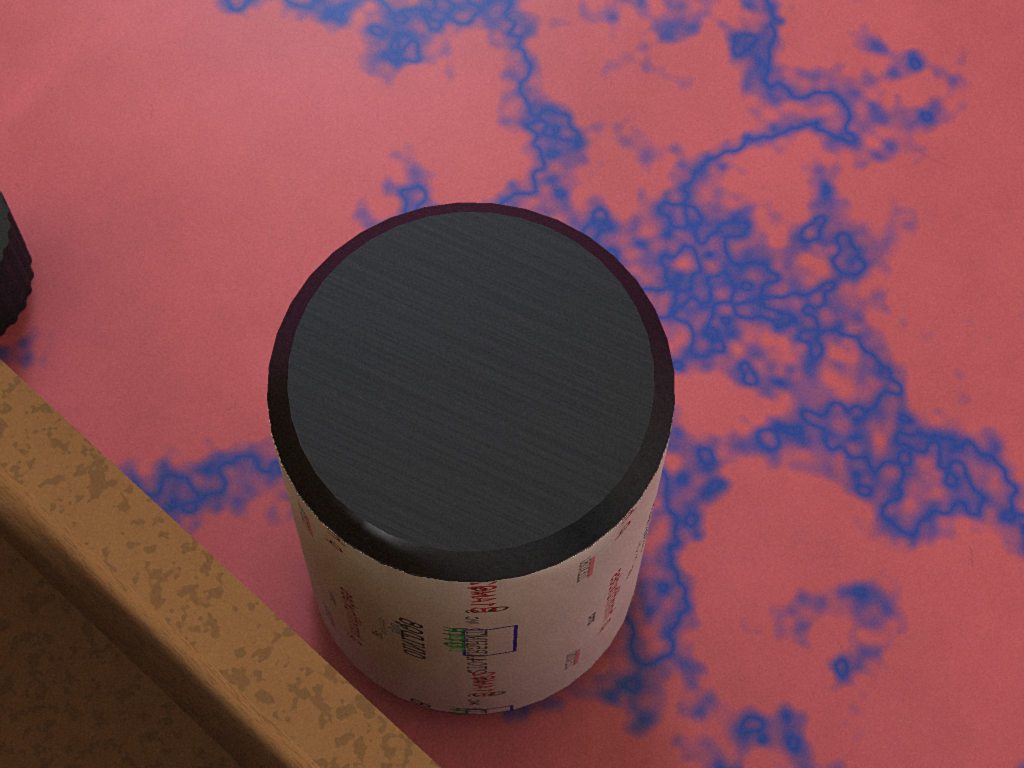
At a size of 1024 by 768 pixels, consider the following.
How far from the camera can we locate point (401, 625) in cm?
40.4

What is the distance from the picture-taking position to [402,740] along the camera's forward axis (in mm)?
343

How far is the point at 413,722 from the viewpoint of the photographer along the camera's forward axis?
0.466 meters

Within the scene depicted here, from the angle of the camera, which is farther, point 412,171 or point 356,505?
point 412,171

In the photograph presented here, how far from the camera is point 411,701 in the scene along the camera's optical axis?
462 mm

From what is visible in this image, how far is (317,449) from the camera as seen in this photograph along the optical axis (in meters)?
0.373

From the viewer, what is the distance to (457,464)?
0.372 m

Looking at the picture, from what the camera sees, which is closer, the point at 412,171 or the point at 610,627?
the point at 610,627

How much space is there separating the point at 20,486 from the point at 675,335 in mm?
188

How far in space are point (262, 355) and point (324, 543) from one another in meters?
0.121

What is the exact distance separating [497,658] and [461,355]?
0.235ft

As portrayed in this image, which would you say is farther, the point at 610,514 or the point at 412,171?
the point at 412,171

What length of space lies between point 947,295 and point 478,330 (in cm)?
16.7

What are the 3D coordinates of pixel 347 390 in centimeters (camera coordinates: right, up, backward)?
(-2.9, -0.1, -37.7)

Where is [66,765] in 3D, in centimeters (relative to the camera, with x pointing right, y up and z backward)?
(-9.7, -8.3, -45.8)

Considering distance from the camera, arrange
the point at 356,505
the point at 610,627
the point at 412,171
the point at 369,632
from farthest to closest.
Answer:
the point at 412,171 → the point at 610,627 → the point at 369,632 → the point at 356,505

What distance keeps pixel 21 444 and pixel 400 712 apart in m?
0.136

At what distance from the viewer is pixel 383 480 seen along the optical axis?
14.59 inches

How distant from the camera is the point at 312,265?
507 mm

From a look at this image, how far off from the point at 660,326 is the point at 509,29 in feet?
0.554

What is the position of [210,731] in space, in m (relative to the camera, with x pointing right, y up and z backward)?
(-0.064, -0.074, -0.450)

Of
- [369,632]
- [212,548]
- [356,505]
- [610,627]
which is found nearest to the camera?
[356,505]

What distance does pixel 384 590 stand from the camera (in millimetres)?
385
